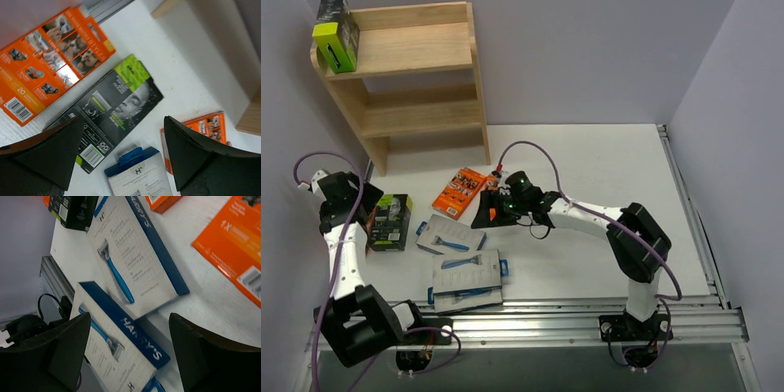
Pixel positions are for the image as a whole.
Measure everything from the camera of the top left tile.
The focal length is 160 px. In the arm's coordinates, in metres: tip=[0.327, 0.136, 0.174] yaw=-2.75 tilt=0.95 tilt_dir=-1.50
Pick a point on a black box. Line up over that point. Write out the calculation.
Black box: at (110, 110)
Where the gripper would land: (99, 110)
Offset right in the picture ≈ 0.017 m
Offset up in the picture ≈ 0.000 m
Picture right, in the arm's axes = (cos(yaw), sin(yaw)) = (cos(-2.75), sin(-2.75)) = (-0.924, -0.382)
Picture up, in the arm's axes = (-sin(yaw), cos(yaw)) = (0.382, -0.924)
Move = offset right × picture right + offset up × picture up = 0.017 × (-0.924, -0.382) + 0.000 × (0.382, -0.924) = (-0.016, -0.006) m
New position = tip + move = (0.327, 0.136) + (-0.016, -0.006) = (0.311, 0.130) m
Distance to move = √((-0.016)² + (-0.006)²) = 0.017 m
Lined up before moving (within 0.02 m)? 0.017 < 0.02, so yes
